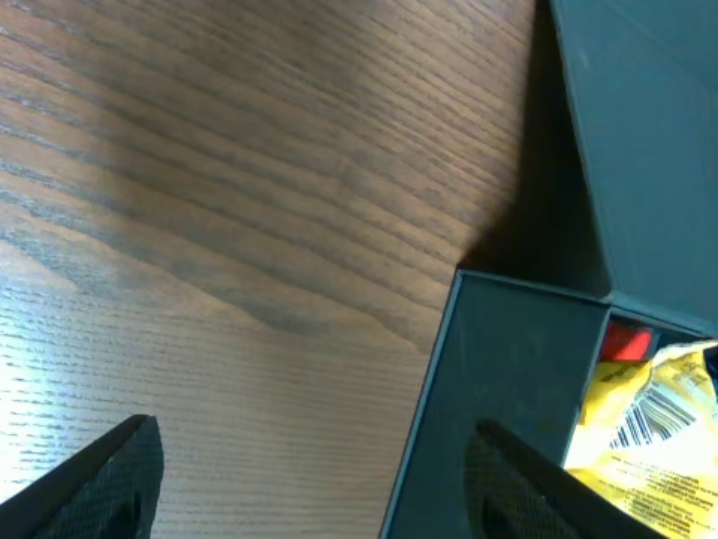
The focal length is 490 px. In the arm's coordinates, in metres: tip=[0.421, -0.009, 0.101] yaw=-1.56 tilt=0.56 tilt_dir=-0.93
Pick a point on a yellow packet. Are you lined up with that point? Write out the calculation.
Yellow packet: at (649, 458)
Spot straight below the gripper: (180, 317)
Gap right in the picture ≈ 0.182 m
Gap up in the picture ≈ -0.063 m
Picture right, in the arm's axes = (cos(yaw), sin(yaw)) = (cos(-1.56), sin(-1.56)) = (0.011, -1.000)
Picture up, in the arm's axes = (-sin(yaw), cos(yaw)) = (1.000, 0.011)
Move = gap right · picture right + gap up · picture up = 0.182 · (0.011, -1.000) + (-0.063) · (1.000, 0.011) = (-0.061, -0.183) m
Target = tip + move = (0.421, -0.009) + (-0.061, -0.183) = (0.360, -0.192) m
Distance to move = √((-0.061)² + (-0.183)²) = 0.193 m
Lined up (within 0.02 m)? 0.193 ≥ 0.02, so no
